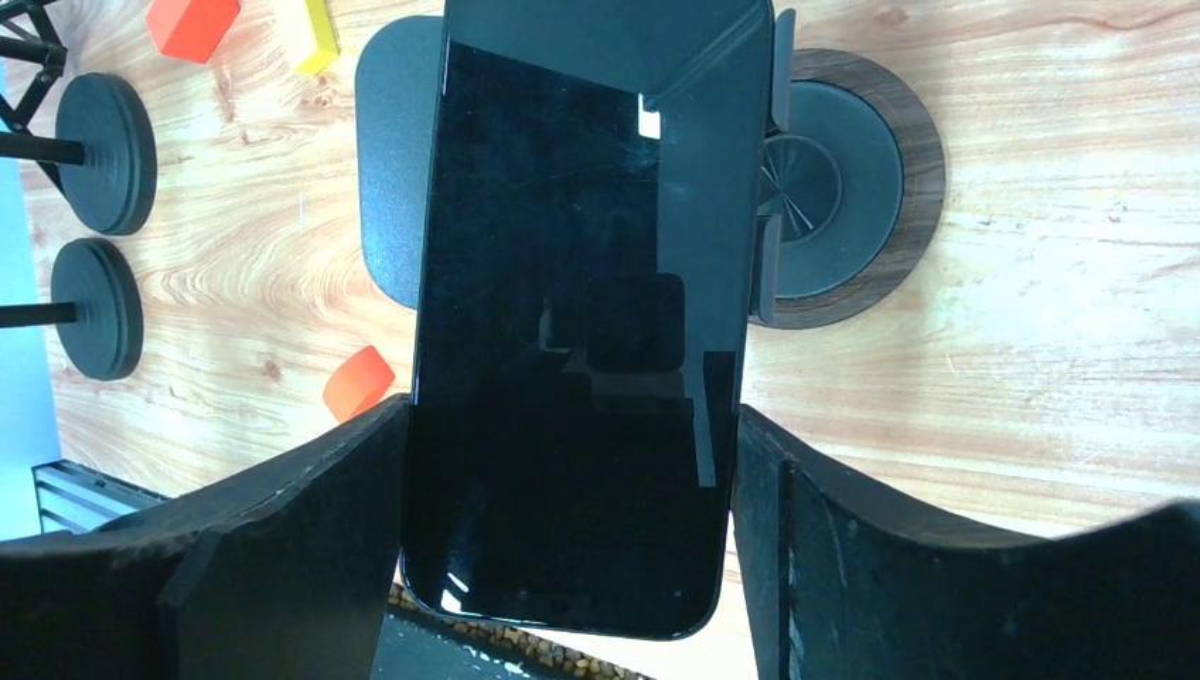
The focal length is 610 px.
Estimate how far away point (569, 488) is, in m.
0.13
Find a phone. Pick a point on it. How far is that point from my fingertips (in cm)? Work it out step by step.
Where the fingertips would meet: at (569, 410), depth ~ 14.9 cm
Phone: at (593, 177), depth ~ 12.9 cm
Forward = object depth - fingertip depth = 12.9 - 14.9 = -2.0 cm
Right of the fingertips ~ 0.6 cm
Down from the fingertips ~ -5.2 cm
Distance = sqrt(forward**2 + right**2 + down**2) = sqrt((-2.0)**2 + 0.6**2 + (-5.2)**2) = 5.6 cm
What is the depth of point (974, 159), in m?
0.18
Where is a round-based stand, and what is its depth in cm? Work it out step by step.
Location: (111, 184)
Edge pixels: (99, 74), (114, 234)
Size in the image = sqrt((114 - 99)**2 + (234 - 74)**2) = 161 px
Physical size ~ 10.8 cm
Distance from the camera = focal length * physical size / size in the image = 610 * 10.8 / 161 = 40.9 cm
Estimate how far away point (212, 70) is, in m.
0.37
